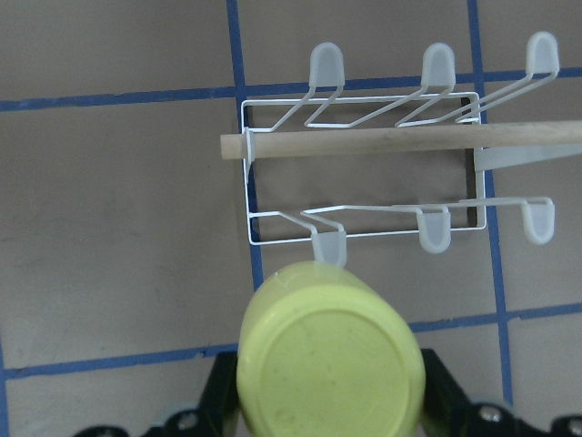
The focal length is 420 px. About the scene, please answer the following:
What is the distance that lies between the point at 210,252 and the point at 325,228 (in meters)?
0.11

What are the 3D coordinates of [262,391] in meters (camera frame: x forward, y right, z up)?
(0.137, -0.010, -0.056)

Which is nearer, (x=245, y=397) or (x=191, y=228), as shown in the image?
(x=245, y=397)

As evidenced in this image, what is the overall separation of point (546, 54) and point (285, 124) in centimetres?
21.7

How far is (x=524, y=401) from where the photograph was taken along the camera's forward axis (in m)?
0.42

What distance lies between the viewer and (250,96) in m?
0.40

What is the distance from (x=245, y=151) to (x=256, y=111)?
7.31 inches

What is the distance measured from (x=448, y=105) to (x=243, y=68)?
0.20 m

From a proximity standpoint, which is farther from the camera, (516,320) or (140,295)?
(516,320)

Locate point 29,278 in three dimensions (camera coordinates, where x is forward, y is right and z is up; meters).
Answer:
(0.381, -0.238, -0.054)

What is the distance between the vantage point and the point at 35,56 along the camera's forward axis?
380 millimetres

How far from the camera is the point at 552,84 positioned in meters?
0.43

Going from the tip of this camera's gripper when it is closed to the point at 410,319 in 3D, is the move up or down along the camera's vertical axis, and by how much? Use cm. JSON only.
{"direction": "down", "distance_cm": 4.1}

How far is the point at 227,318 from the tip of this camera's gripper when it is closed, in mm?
251

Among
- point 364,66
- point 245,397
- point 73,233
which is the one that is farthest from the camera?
point 364,66

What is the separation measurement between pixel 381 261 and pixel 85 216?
0.919 ft

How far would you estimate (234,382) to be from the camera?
0.14 m

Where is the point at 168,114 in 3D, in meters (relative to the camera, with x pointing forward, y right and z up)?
(0.392, -0.115, 0.097)

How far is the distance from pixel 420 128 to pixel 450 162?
20.3 cm

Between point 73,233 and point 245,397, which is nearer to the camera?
point 245,397

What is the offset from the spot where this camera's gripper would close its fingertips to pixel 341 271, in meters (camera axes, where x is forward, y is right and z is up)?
(0.011, 0.008, 0.036)

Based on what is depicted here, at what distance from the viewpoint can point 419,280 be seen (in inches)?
16.34

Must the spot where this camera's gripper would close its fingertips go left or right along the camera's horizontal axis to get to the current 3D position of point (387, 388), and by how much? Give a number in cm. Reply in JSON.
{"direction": "right", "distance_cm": 1.9}

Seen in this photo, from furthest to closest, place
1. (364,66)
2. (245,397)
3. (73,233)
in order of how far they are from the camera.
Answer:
(364,66), (73,233), (245,397)

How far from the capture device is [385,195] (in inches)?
16.18

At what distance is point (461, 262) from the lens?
16.50 inches

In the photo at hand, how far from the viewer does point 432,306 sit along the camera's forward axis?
41.6cm
